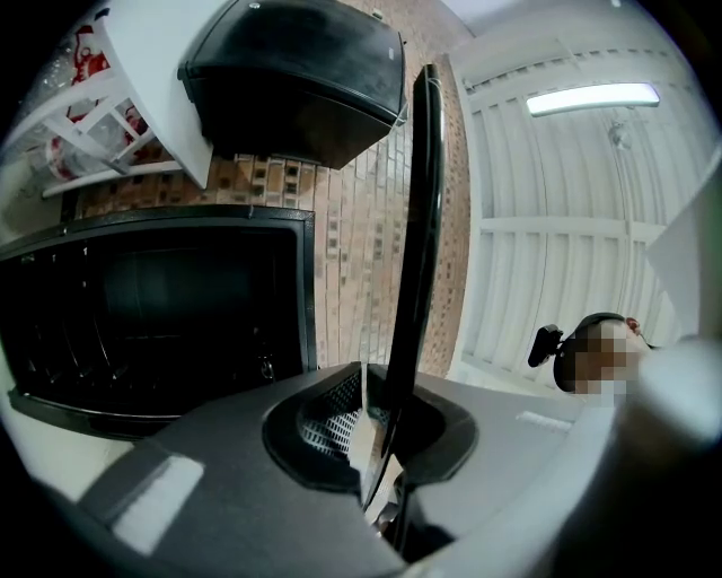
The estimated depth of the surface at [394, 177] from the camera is 76.9 cm.
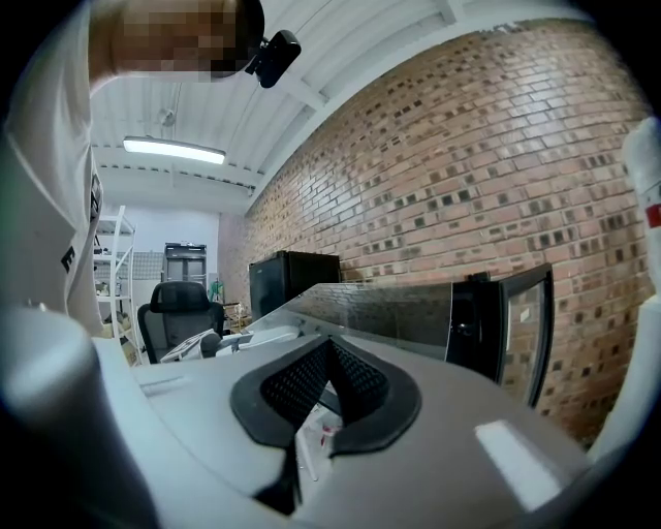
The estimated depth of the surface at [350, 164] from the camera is 87.3 cm.
